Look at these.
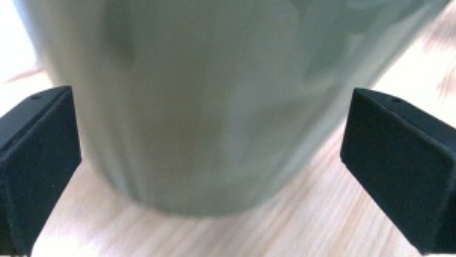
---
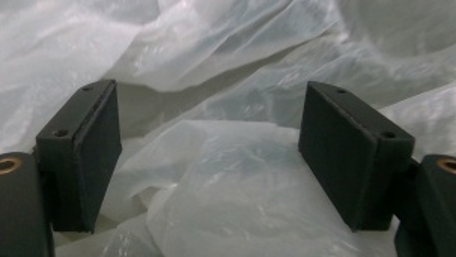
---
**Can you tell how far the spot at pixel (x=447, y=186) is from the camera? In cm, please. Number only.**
7.1

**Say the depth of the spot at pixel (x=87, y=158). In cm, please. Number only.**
7.8

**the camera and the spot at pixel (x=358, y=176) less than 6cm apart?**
Nope

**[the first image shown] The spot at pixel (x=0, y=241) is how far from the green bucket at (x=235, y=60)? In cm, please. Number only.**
7.1

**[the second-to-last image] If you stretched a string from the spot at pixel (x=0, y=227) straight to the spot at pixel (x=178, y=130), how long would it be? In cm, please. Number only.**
6.5

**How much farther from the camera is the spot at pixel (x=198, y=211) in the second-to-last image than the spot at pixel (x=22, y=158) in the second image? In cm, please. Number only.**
10.9

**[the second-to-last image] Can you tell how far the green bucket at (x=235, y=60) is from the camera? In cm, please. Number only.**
9.1

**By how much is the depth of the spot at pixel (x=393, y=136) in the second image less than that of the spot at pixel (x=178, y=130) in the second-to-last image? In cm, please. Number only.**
3.6

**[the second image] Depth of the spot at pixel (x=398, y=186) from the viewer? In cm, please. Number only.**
8.4

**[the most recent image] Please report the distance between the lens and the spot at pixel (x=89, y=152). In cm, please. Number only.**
7.9

